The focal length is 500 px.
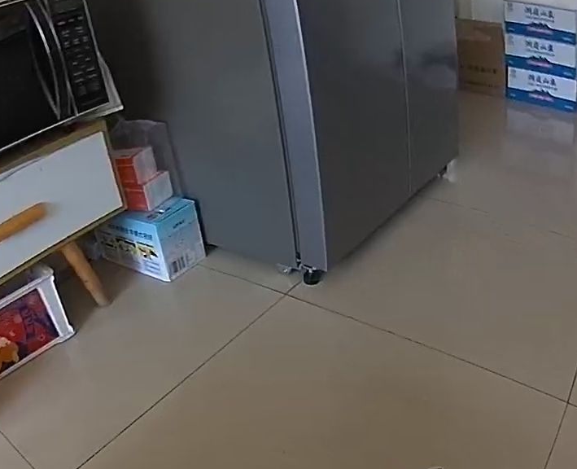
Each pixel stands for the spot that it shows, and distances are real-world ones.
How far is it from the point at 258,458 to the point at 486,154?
4.681ft

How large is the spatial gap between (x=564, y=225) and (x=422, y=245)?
0.45 meters

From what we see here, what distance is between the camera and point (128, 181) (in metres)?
1.06

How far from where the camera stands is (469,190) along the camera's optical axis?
142.0 cm

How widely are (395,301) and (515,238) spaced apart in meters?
0.42

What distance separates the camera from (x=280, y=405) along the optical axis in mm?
767

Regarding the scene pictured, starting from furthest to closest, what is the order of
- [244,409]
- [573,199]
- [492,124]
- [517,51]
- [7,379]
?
1. [517,51]
2. [492,124]
3. [573,199]
4. [7,379]
5. [244,409]

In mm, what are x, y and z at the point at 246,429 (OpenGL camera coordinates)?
(-60, -298, -729)

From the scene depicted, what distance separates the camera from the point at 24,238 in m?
0.83

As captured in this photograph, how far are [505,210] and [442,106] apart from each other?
340 millimetres

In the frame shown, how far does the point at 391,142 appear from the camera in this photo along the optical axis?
1.14m

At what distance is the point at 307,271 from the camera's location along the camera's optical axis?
105.8 centimetres

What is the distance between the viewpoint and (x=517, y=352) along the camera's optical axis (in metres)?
0.82

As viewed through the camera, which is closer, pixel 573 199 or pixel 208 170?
pixel 208 170

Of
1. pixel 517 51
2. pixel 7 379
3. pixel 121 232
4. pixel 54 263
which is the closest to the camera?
pixel 7 379

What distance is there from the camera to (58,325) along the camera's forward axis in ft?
3.11

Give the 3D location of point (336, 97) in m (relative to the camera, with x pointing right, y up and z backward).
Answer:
(0.094, 0.258, -0.918)

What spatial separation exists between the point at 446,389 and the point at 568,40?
2.27 meters

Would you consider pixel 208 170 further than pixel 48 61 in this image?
Yes

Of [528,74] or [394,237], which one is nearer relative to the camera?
[394,237]

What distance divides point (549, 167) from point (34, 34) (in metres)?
1.59

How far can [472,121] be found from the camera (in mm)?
2071

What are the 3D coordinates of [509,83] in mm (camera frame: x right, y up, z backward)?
(1204, 861, -2470)
